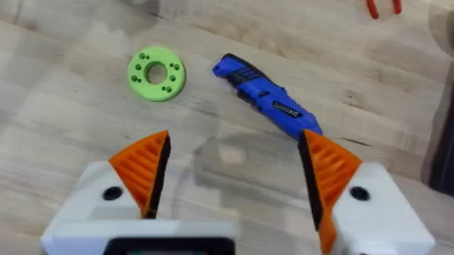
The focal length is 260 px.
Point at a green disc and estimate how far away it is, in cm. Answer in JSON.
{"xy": [154, 55], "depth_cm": 41.6}
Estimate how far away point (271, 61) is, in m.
0.448
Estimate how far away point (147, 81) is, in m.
0.415
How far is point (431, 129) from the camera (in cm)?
45.9
